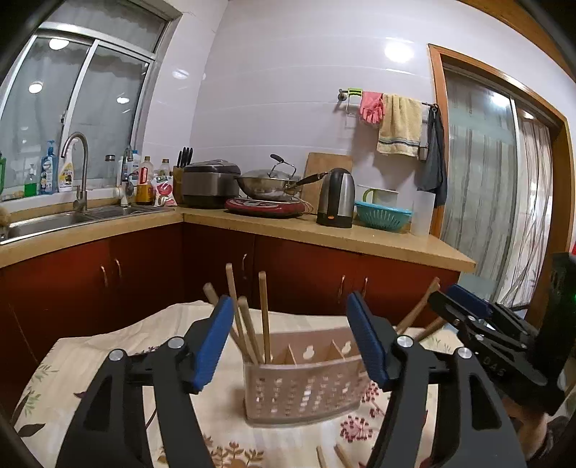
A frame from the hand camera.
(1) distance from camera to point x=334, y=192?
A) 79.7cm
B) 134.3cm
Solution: A) 79.7cm
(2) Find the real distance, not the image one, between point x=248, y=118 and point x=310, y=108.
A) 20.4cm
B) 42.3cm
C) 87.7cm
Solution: B) 42.3cm
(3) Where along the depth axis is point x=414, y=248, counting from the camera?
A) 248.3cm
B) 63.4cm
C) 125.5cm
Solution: B) 63.4cm
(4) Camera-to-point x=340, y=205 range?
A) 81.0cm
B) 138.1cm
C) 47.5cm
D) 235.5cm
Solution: A) 81.0cm
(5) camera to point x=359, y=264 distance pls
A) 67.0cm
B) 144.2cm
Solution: A) 67.0cm
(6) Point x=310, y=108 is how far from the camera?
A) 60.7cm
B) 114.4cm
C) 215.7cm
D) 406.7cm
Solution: B) 114.4cm
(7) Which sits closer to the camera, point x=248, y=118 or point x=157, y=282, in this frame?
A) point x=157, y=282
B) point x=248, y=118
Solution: A) point x=157, y=282
